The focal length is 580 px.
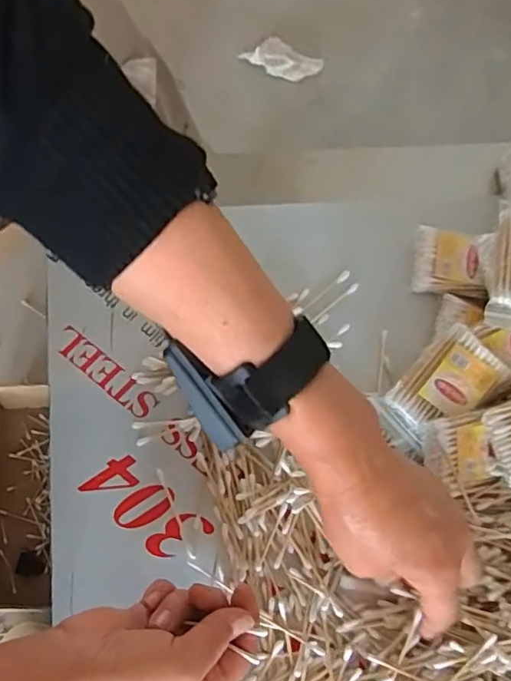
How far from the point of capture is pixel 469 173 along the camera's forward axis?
22.78 inches

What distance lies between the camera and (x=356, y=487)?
0.996 feet

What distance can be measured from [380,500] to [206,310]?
135 millimetres

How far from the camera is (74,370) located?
0.456m

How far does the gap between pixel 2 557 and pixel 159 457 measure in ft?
1.693

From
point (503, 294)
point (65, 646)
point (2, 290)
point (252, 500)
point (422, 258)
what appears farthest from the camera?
point (2, 290)

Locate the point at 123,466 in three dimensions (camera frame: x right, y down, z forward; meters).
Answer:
(-0.099, 0.093, 0.421)

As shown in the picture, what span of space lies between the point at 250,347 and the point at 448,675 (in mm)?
265

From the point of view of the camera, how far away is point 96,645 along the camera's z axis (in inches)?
10.95

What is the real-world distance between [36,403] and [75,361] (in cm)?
46.4

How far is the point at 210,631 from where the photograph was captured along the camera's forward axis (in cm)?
30.7

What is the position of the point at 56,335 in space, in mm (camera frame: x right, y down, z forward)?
(-158, -3, 465)

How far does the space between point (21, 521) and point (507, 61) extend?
1.141 m

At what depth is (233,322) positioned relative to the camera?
28.2cm

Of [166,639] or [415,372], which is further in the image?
[415,372]

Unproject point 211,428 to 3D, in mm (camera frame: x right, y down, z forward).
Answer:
(-26, 52, 340)

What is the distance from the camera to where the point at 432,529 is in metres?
0.320

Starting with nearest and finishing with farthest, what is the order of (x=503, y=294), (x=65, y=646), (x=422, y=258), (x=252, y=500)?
(x=65, y=646), (x=252, y=500), (x=503, y=294), (x=422, y=258)

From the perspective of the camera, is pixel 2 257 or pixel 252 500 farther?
pixel 2 257

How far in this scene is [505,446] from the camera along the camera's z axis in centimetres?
41.7

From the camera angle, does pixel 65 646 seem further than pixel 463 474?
No

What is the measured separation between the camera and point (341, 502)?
12.11 inches

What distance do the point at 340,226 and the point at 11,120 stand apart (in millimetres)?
339
